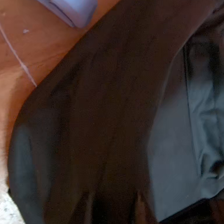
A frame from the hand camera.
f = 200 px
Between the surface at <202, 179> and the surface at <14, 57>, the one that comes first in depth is the surface at <14, 57>.
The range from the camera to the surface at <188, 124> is 10 inches.
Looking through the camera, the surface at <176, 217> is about 5 inches away.
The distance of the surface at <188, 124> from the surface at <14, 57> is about 8 inches.
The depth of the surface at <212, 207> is 5 inches.
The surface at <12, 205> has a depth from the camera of 6 inches.
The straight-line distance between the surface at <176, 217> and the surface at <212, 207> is 1 inch.
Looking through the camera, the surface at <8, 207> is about 6 inches away.
